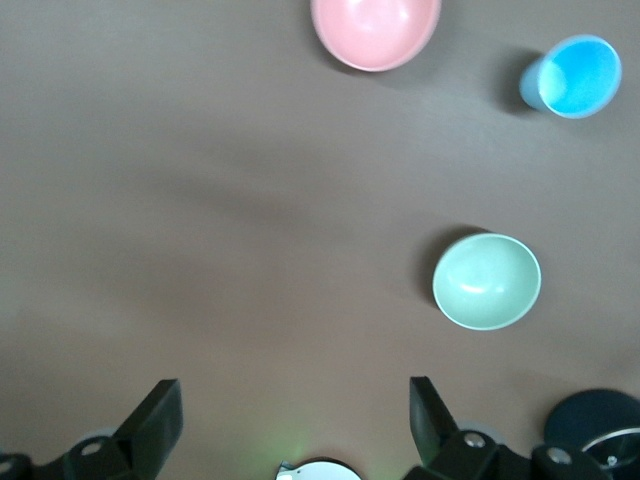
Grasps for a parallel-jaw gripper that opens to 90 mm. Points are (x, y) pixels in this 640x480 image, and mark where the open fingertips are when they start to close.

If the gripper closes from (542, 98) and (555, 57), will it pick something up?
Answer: No

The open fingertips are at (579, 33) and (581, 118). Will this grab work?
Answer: Yes

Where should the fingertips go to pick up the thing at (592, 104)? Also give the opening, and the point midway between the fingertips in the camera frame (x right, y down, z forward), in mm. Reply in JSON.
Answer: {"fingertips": [[566, 35], [568, 122]], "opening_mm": 90, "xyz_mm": [269, -178, 422]}

